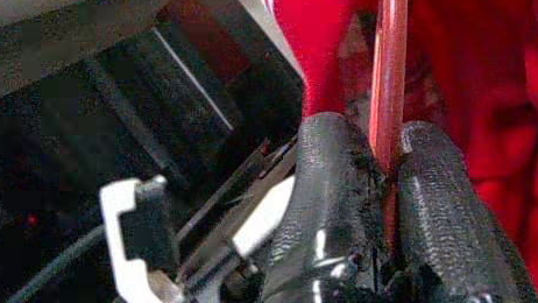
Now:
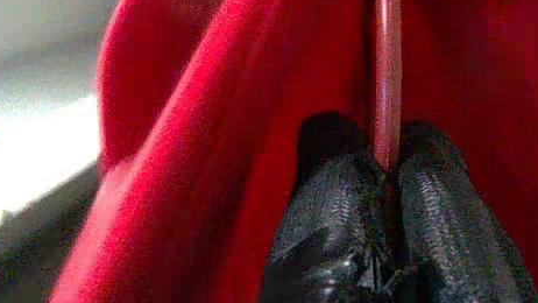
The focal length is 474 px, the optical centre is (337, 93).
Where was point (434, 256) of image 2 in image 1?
on the gripper
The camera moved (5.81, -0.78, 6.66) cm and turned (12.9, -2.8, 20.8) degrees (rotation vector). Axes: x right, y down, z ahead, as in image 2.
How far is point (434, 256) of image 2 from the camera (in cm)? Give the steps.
Match in image 1: it moves with the camera, so can't triangulate
Depth ≈ 6.0 cm
